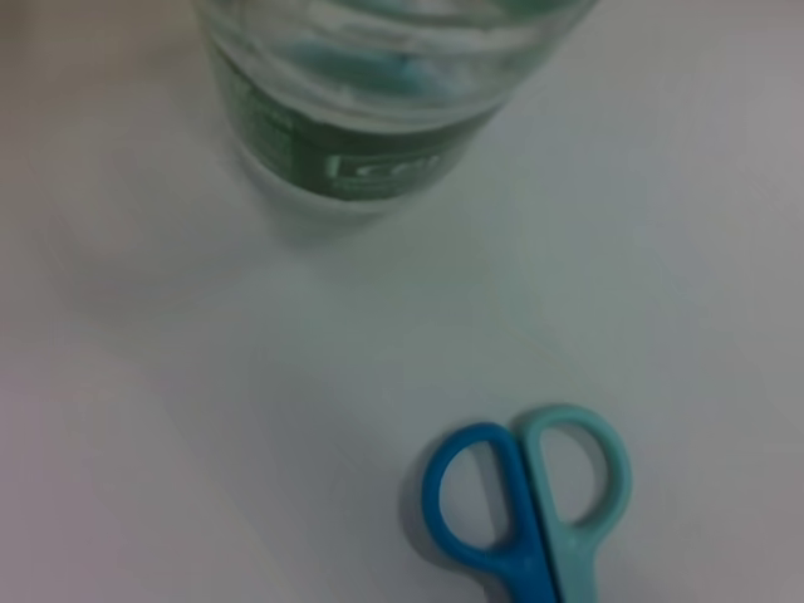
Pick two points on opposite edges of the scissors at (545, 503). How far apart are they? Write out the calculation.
True size ≈ 5.2 cm
Edge pixels: (421, 503), (626, 503)
Size in pixels = 626 − 421 = 205 px
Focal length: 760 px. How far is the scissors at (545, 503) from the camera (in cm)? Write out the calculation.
Distance from the camera = focal length × true size ÷ size in pixels = 760 × 5.2 ÷ 205 = 19.3 cm
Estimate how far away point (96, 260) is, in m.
0.185
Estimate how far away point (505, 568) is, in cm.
18.6
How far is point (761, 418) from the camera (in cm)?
20.2
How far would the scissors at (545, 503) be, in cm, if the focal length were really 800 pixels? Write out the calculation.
Distance from the camera = focal length × true size ÷ size in pixels = 800 × 5.2 ÷ 205 = 20.3 cm
